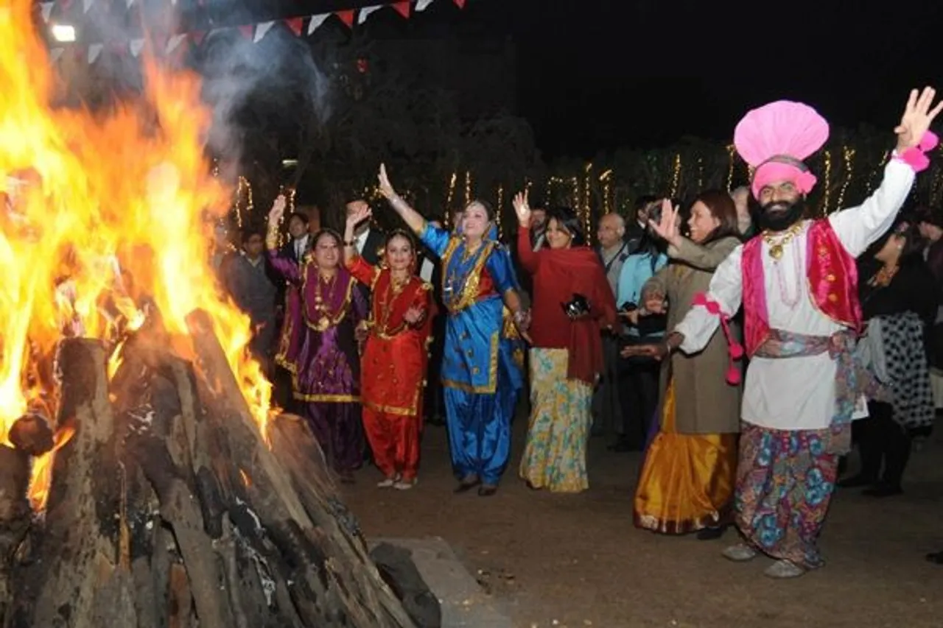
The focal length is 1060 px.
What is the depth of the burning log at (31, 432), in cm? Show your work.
Edge pixels: (8, 434), (54, 434)
Real size ≈ 16.4 cm
Size in pixels = 54 − 8 = 46 px
Distance = focal length × real size / size in pixels = 1060 × 16.4 / 46 = 377.9 cm
